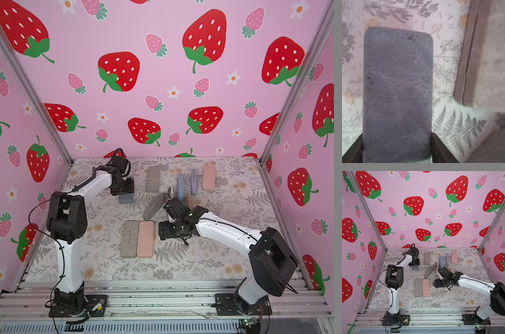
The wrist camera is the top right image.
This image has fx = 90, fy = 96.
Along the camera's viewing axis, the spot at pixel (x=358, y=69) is 4 inches out.
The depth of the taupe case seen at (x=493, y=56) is 5 inches.
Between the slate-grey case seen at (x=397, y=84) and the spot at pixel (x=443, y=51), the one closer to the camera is the slate-grey case seen at (x=397, y=84).
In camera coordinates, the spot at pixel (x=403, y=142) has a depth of 3 inches.
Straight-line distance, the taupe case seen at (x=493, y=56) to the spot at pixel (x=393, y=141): 6 inches.
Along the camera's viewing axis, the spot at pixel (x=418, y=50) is 3 inches out.
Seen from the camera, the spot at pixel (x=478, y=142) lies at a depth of 7 inches.
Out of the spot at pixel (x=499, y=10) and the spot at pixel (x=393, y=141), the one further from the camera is the spot at pixel (x=499, y=10).
